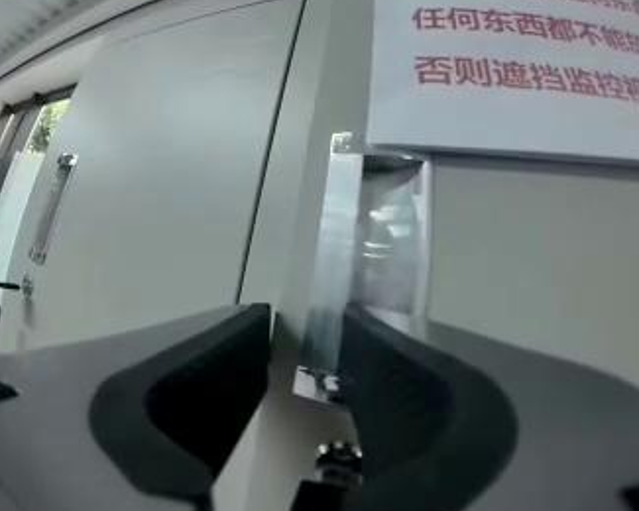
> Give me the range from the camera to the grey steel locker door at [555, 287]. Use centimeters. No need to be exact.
12 cm
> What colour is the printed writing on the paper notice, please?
Red
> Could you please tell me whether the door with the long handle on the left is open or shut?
It is shut
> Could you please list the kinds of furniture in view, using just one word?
Cabinet
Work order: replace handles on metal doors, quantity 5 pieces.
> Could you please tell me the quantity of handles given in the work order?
5 pieces
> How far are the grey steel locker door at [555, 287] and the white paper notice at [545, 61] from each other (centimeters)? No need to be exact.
11 cm
